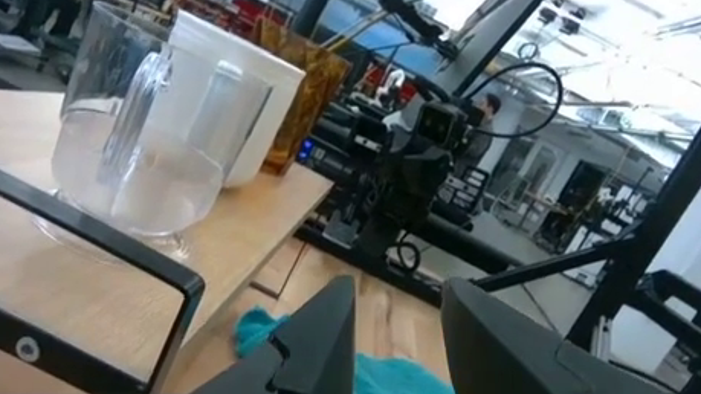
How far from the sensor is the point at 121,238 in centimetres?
14.1

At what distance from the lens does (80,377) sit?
0.15m

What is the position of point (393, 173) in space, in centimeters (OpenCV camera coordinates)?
(6.5, -3.6, 75.9)

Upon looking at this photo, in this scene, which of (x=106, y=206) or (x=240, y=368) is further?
(x=106, y=206)

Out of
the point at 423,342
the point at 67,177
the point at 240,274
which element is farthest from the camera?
the point at 423,342

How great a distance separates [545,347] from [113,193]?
0.16 metres

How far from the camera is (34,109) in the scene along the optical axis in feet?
1.00

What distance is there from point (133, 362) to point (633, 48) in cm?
567.0

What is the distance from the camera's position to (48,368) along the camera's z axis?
0.15 metres

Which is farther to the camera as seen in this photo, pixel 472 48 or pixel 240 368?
pixel 472 48

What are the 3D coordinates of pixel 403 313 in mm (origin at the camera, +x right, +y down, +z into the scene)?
(76, 166, 698)

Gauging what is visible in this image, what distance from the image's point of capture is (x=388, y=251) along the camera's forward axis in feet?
2.67

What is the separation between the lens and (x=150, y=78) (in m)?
0.16

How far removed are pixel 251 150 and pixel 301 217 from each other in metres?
0.07

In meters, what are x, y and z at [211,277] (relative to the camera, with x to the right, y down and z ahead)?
(-0.062, 0.036, 0.221)

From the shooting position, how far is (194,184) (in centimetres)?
23.3

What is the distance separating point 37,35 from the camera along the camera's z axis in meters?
3.89

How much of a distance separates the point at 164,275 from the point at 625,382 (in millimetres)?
115

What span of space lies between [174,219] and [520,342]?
0.530 feet

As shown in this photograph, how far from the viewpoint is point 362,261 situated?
0.78 meters

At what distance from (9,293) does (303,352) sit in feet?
0.44

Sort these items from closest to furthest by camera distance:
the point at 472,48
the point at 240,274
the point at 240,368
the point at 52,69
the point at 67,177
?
the point at 240,368, the point at 67,177, the point at 240,274, the point at 472,48, the point at 52,69

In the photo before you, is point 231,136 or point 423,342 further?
point 423,342
